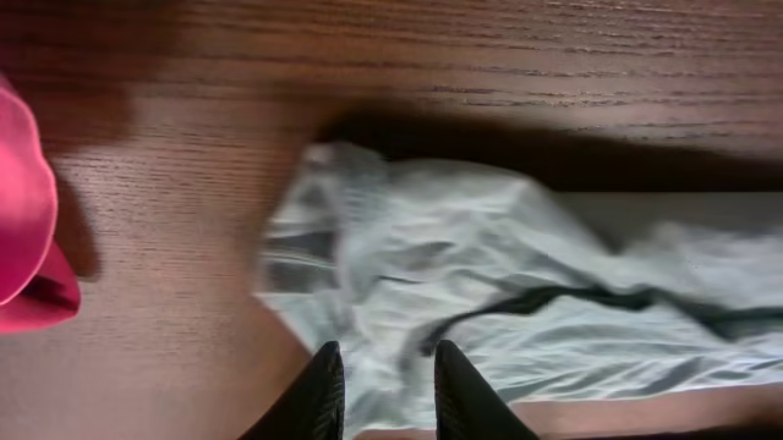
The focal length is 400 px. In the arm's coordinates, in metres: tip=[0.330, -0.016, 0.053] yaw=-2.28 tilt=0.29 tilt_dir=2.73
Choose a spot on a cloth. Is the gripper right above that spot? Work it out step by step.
Cloth: at (411, 242)
Spot straight below the gripper: (378, 229)
Offset right in the picture ≈ 0.012 m
Offset up in the picture ≈ -0.006 m
Picture right, in the arm's axes = (cos(yaw), sin(yaw)) = (cos(-2.28), sin(-2.28)) = (-0.651, -0.759)
Picture up, in the arm's axes = (-sin(yaw), cos(yaw)) = (0.759, -0.651)
Move = offset right × picture right + offset up × picture up = 0.012 × (-0.651, -0.759) + (-0.006) × (0.759, -0.651) = (-0.012, -0.005) m
Goal = tip + move = (0.330, -0.016) + (-0.012, -0.005) = (0.318, -0.021) m
Length of the move = √((-0.012)² + (-0.005)²) = 0.013 m
Lined up (within 0.02 m)? 0.013 < 0.02, so yes
